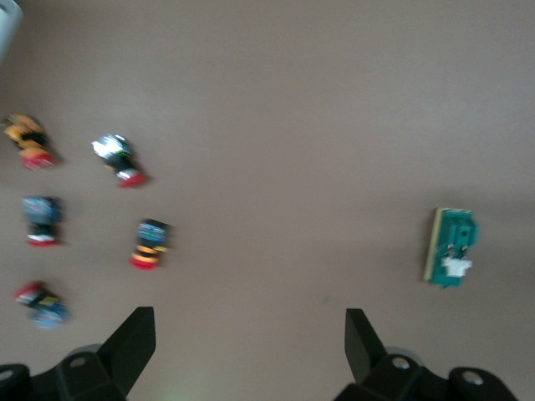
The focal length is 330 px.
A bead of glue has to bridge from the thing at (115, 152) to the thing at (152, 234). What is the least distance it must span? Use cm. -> 5.4
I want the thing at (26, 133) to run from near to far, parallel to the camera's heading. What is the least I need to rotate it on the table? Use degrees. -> 28
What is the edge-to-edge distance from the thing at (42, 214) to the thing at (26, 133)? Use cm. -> 4.1
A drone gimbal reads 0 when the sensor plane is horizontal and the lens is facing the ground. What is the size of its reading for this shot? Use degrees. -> 8
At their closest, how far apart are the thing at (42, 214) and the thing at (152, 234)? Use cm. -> 12.7
